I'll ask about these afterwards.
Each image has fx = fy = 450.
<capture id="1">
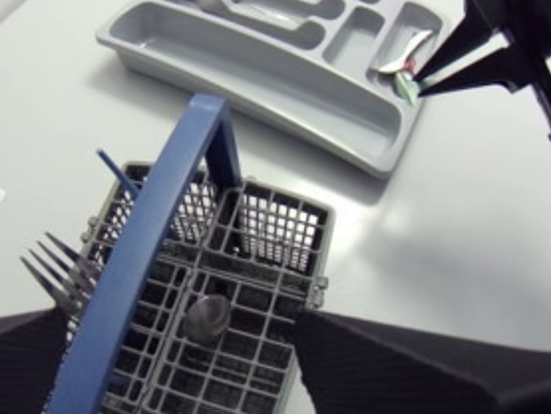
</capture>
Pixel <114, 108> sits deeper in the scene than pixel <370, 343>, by 40 cm.
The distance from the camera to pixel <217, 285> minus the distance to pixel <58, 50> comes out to -27 cm.
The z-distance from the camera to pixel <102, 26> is 47 cm.
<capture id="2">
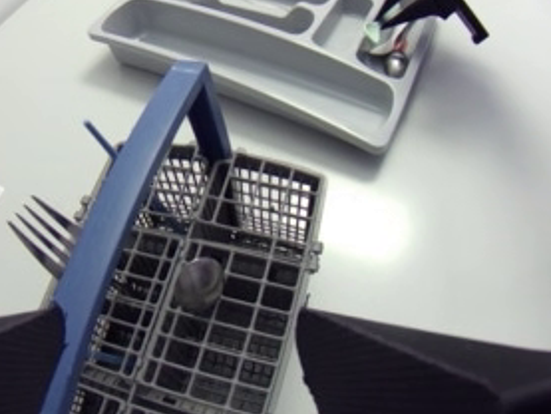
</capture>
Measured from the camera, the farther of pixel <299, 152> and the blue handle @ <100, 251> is pixel <299, 152>.
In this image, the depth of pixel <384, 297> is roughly 37 cm.
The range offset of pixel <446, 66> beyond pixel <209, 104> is 27 cm.
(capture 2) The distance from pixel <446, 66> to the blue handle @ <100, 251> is 48 cm.
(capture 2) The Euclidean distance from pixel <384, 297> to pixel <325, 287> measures 5 cm.
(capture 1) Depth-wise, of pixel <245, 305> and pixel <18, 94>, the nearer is pixel <245, 305>.
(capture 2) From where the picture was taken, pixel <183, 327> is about 24 cm away.
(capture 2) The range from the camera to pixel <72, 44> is 54 cm.
